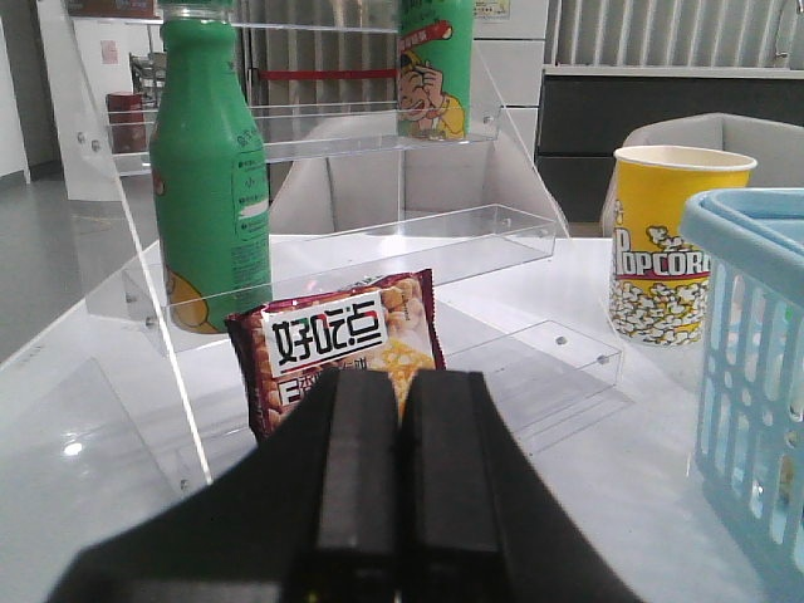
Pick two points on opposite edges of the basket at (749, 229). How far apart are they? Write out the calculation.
Physical size: about 21.0 cm
Edge pixels: (742, 189), (742, 545)
Size in the image = 545 - 189 = 356 px
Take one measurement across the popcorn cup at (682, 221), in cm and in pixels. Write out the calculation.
Physical size: about 19.3 cm
Edge pixels: (678, 344), (685, 147)
Size in the image = sqrt((685 - 678)^2 + (344 - 147)^2) = 197 px
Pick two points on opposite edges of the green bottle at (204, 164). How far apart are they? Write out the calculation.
Physical size: about 6.2 cm
Edge pixels: (153, 170), (264, 158)
Size in the image = sqrt((264 - 153)^2 + (170 - 158)^2) = 112 px
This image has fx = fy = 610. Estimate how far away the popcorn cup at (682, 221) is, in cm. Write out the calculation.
Depth = focal length * physical size / size in the image = 610 * 19.3 / 197 = 59.8 cm
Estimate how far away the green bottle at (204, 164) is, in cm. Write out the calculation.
Depth = focal length * physical size / size in the image = 610 * 6.2 / 112 = 33.8 cm
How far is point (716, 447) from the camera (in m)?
0.38
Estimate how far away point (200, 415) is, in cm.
48.1
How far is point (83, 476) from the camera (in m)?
0.41
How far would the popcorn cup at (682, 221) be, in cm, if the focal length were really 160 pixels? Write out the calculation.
Depth = focal length * physical size / size in the image = 160 * 19.3 / 197 = 15.7 cm
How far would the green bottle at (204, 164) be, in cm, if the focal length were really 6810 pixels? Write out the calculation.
Depth = focal length * physical size / size in the image = 6810 * 6.2 / 112 = 377.0 cm
